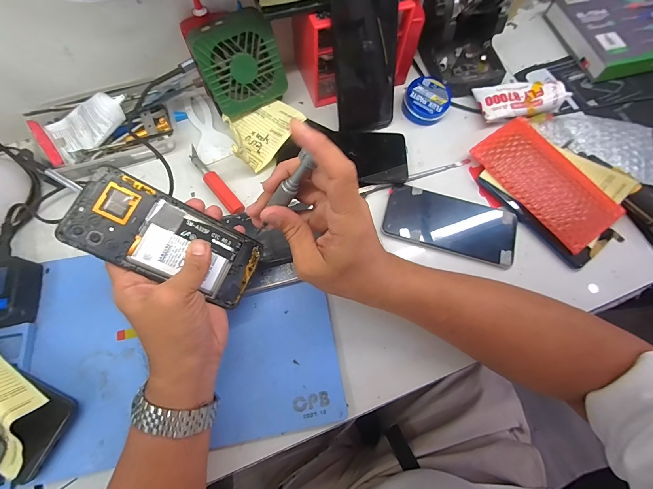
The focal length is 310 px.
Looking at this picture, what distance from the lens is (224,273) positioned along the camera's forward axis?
30.2 cm

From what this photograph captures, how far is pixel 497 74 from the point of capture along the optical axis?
1.495 feet

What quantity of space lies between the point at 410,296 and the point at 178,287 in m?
0.196

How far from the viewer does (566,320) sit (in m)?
0.287

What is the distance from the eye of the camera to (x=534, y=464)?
45.1cm

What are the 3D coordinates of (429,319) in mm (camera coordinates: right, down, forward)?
(95, 69, 290)

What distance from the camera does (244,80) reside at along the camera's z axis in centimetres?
38.8

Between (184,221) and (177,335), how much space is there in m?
0.103

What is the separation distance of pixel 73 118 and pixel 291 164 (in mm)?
336

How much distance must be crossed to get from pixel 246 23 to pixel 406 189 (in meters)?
0.273

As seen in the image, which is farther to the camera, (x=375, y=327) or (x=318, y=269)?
(x=375, y=327)

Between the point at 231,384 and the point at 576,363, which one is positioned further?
the point at 231,384

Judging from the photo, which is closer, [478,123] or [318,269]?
[318,269]

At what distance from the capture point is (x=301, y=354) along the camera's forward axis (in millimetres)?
333

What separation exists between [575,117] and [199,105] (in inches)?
21.09

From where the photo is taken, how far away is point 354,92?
39.3cm

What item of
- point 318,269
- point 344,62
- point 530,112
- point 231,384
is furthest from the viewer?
point 530,112

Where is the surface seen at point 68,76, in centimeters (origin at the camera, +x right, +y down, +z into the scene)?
(-31.6, -20.6, 37.9)

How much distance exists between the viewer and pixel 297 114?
41.7 cm

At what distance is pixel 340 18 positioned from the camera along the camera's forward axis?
337 millimetres

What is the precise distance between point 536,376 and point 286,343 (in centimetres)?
24.0

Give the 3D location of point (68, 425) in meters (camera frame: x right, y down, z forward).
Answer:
(-0.244, 0.171, 0.293)

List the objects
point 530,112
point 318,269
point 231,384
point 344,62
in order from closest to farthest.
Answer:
point 318,269 < point 231,384 < point 344,62 < point 530,112
